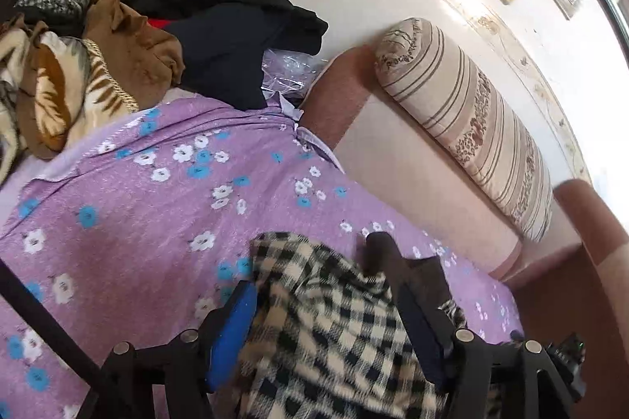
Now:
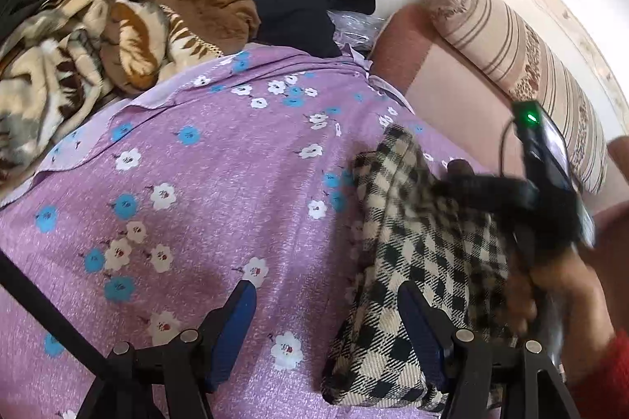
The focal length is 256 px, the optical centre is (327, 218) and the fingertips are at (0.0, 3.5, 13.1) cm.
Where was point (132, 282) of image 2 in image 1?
[46, 374]
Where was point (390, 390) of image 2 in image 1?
out of view
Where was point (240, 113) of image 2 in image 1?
[138, 188]
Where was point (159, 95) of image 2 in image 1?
[63, 166]
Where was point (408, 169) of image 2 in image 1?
[303, 261]
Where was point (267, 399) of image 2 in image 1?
out of view
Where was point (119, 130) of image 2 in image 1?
[26, 206]
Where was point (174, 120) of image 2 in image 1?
[75, 196]
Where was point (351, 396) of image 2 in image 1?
out of view
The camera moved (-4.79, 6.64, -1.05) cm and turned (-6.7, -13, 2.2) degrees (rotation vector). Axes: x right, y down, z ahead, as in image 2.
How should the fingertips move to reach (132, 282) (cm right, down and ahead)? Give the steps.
Match in image 1: (46, 374)
Lens distortion: too large to triangulate
Depth: about 13.1 cm
Right of the camera: about -13.1 cm
Down from the camera: about 4.3 cm
From the fingertips = (right, down, depth) - fingertips = (-13.1, 4.3, 13.1) - (0.0, 3.5, 13.1) = (-13.1, 0.8, 0.0) cm
Between the fingers? no
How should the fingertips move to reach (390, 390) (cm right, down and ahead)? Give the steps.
Match in image 1: out of view, so can't triangulate
Depth: about 12.0 cm
Right of the camera: about 3.7 cm
Down from the camera: about 10.0 cm
From the fingertips = (right, down, depth) - fingertips = (3.7, 10.0, 12.0) - (0.0, 3.5, 13.1) = (3.7, 6.5, -1.1) cm
Between the fingers? no
